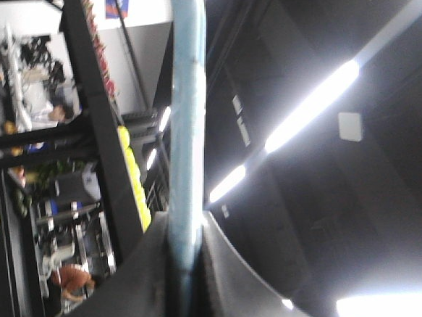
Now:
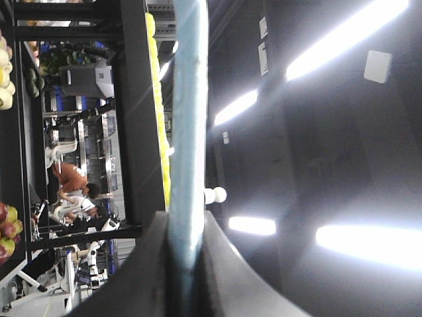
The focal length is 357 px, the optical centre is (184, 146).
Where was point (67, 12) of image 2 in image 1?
[47, 135]
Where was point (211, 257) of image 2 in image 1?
on the gripper
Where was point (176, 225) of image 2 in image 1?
moved
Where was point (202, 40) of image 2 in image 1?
moved
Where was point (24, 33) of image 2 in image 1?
[7, 161]
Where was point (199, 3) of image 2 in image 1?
moved
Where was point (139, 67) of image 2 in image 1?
[119, 178]
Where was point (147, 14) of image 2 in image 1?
[120, 127]
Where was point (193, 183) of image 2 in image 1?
moved
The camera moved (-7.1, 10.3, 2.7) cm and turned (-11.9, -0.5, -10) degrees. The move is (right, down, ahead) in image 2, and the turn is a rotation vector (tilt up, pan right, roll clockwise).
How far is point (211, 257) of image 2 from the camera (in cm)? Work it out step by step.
Match in image 1: it moves with the camera, so can't triangulate
Depth by eye ≈ 8.8 cm
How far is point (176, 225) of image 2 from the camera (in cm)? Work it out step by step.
Match in image 1: it moved, so can't triangulate
Depth by eye ≈ 9.6 cm
